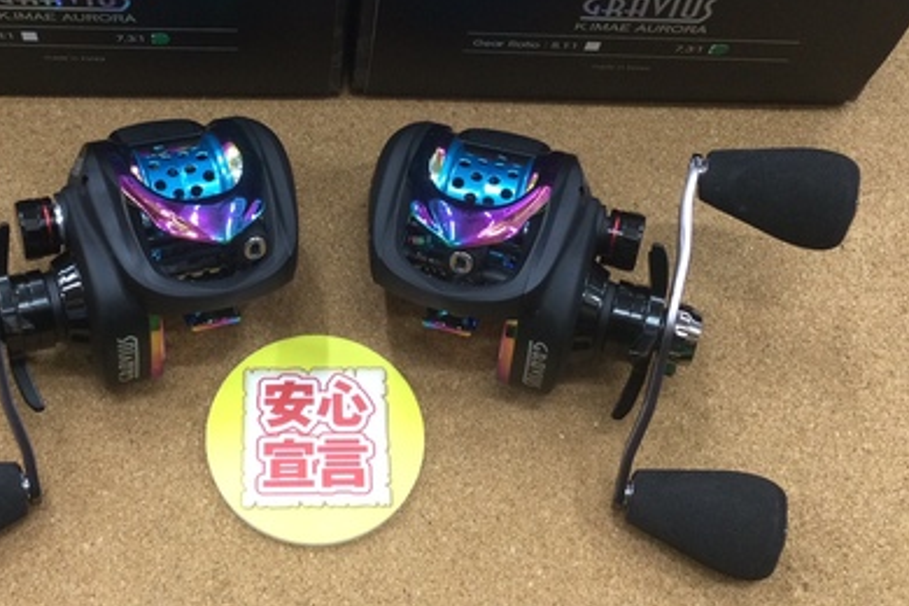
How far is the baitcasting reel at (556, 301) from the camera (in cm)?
32.6
